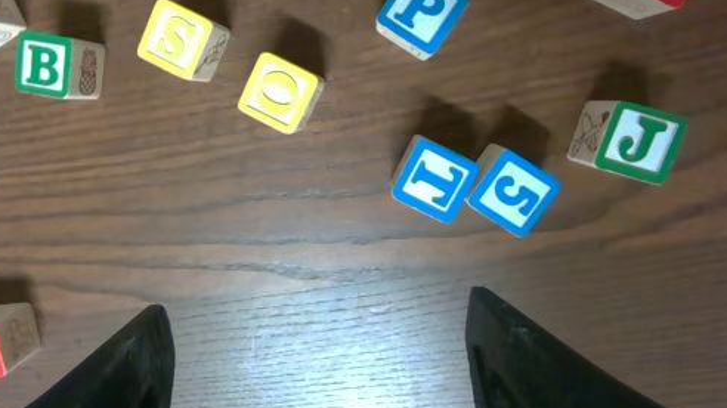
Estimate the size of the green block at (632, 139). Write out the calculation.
True size ≈ 2.9 cm
Opposite edges: (607, 132), (676, 153)
Size in the image = √((676 - 607)² + (153 - 132)²) = 72 px
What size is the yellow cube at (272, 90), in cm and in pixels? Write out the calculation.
True size ≈ 3.3 cm
Opposite edges: (248, 78), (311, 110)
Size in the image = √((311 - 248)² + (110 - 78)²) = 71 px
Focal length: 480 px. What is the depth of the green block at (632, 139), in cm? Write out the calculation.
Distance = focal length · true size / size in the image = 480 · 2.9 / 72 = 19.3 cm
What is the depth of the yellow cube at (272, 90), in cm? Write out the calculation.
Distance = focal length · true size / size in the image = 480 · 3.3 / 71 = 22.3 cm
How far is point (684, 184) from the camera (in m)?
0.228
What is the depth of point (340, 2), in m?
0.241
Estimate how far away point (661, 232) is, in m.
0.232
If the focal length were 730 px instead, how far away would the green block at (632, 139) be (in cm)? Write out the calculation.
Distance = focal length · true size / size in the image = 730 · 2.9 / 72 = 29.4 cm
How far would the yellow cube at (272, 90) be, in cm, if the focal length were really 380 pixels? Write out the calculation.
Distance = focal length · true size / size in the image = 380 · 3.3 / 71 = 17.7 cm
